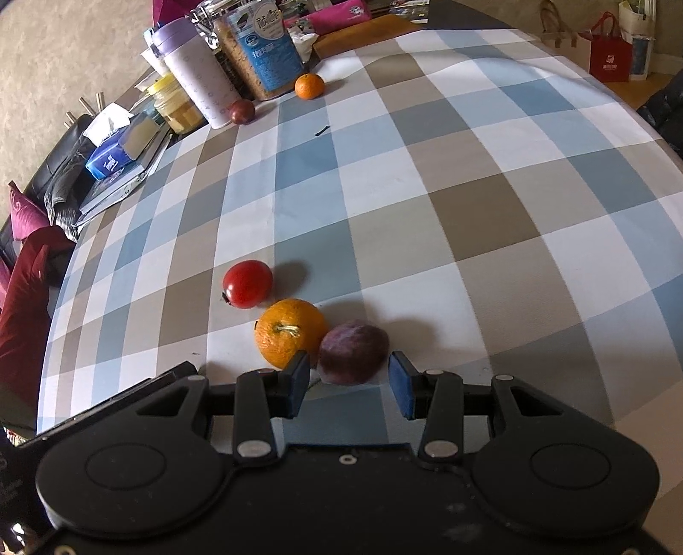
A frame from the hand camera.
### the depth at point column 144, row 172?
17.6 in

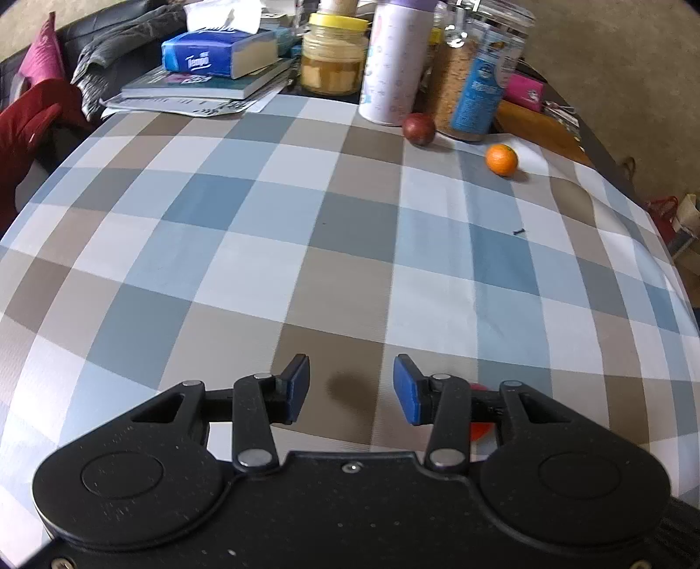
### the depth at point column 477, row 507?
1.8 in

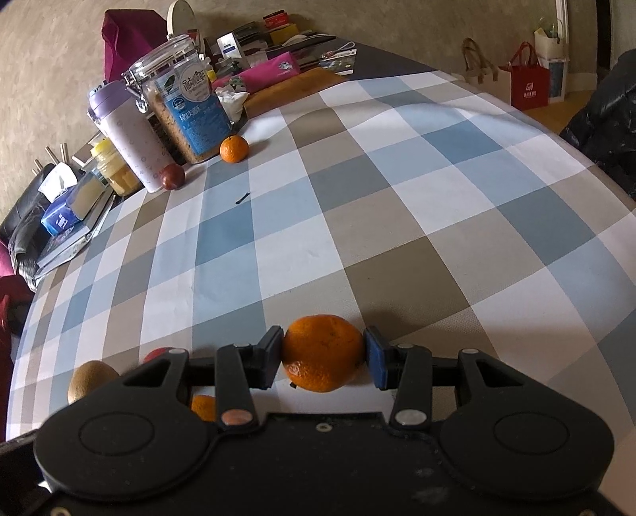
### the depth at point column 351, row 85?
15.3 in

